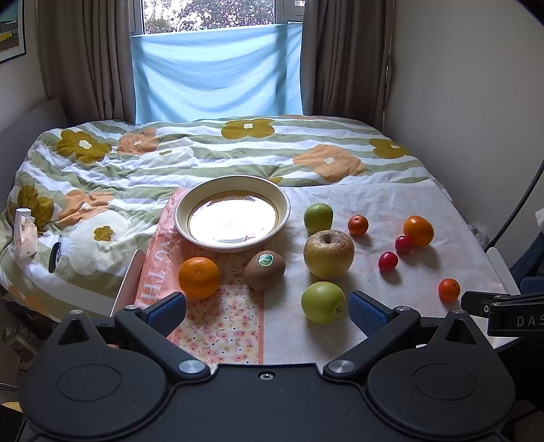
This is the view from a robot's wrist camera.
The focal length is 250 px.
Considering the gripper fingers open to 10 cm, is the orange near (199, 276) narrow enough to fit between them?
(A) No
(B) Yes
(B)

Looking at the gripper camera image, is the green apple near (323, 300) narrower than 9.4 cm?
(A) Yes
(B) No
(A)

What 3D move in camera directions (left/right, up/down, forward/back) takes the kiwi near (265, 267) to the position of the large yellowish apple near (329, 251)?
(A) right: 8.4 cm; down: 2.3 cm; back: 1.2 cm
(B) left: 8.4 cm; down: 2.3 cm; back: 1.2 cm
(C) right: 8.4 cm; up: 2.3 cm; back: 1.2 cm
(D) left: 8.4 cm; up: 2.3 cm; back: 1.2 cm
(C)

how far and which way, in camera directions (left/right, up/down, forward/back), is the kiwi near (265, 267) from the green apple near (323, 300)?
(A) left: 6.9 cm; down: 3.3 cm; forward: 4.9 cm
(B) left: 6.9 cm; up: 3.3 cm; forward: 4.9 cm
(C) right: 6.9 cm; down: 3.3 cm; forward: 4.9 cm
(D) right: 6.9 cm; up: 3.3 cm; forward: 4.9 cm
(B)

What horizontal direction, left or right, takes the large yellowish apple near (329, 251) to the orange near (199, 276) in this picture?
(A) right
(B) left
(B)

